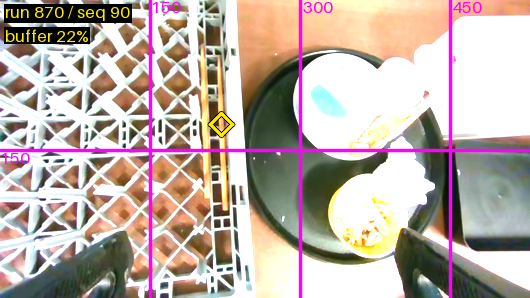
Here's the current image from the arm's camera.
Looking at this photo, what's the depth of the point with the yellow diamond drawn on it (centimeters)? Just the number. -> 40.6
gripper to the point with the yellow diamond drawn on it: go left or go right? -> left
